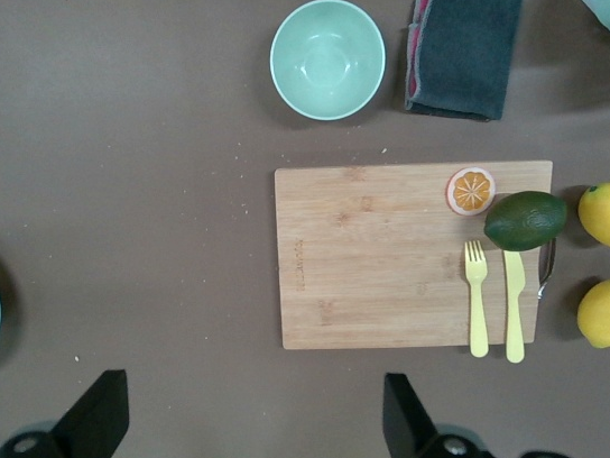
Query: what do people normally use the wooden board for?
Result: chopping food on
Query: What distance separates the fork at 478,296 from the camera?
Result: 55.3 cm
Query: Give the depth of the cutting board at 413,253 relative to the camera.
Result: 54.2 cm
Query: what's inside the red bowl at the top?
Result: the bowl at the top is actually mint green, and it looks empty.
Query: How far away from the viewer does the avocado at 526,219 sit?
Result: 47.2 cm
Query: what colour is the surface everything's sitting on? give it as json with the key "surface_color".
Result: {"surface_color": "grayish brown"}
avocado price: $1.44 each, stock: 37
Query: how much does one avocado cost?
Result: $1.44
